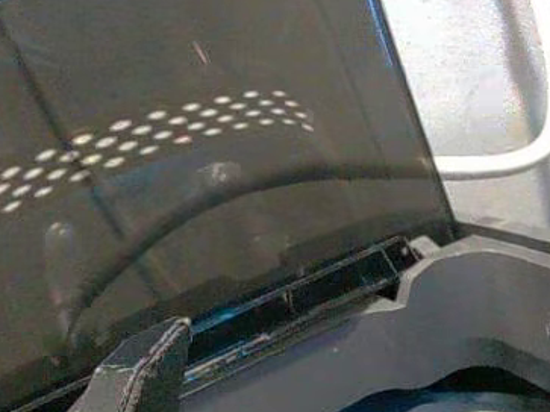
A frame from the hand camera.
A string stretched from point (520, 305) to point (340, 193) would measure 14.3 centimetres.
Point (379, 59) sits 44.1 centimetres from the camera.
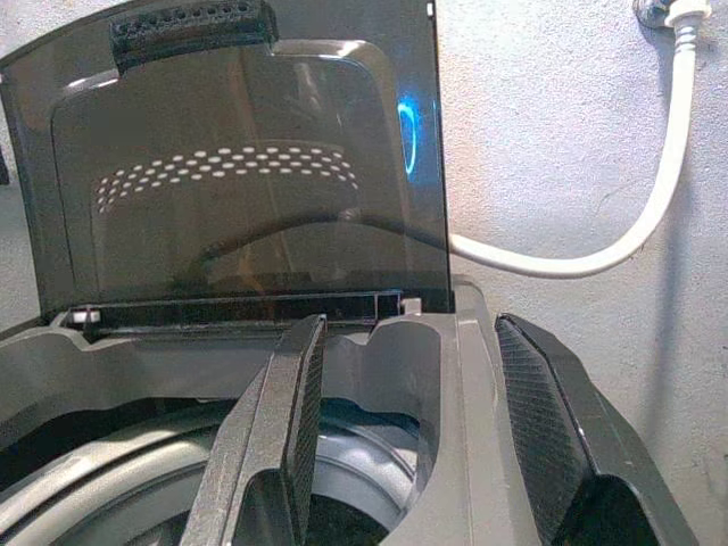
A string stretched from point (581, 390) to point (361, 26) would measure 37.3 centimetres.
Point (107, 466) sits 46.9 centimetres from the camera.
